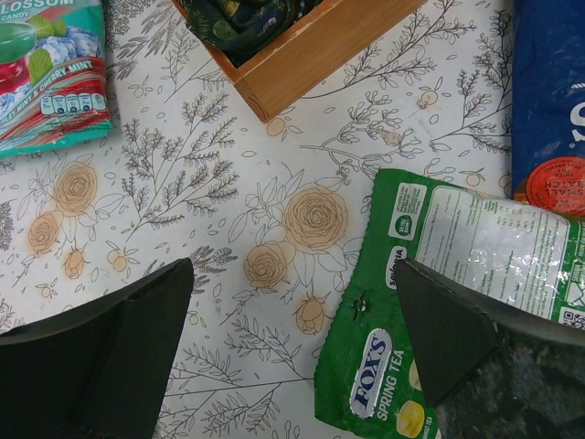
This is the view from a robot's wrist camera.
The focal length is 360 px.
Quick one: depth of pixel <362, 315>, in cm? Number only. 18.9
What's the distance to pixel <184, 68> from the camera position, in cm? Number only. 25.7
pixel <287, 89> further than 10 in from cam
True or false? false
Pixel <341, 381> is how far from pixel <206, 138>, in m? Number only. 0.172
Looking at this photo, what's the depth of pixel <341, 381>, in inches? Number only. 7.3
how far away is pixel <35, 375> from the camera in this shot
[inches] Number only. 2.4
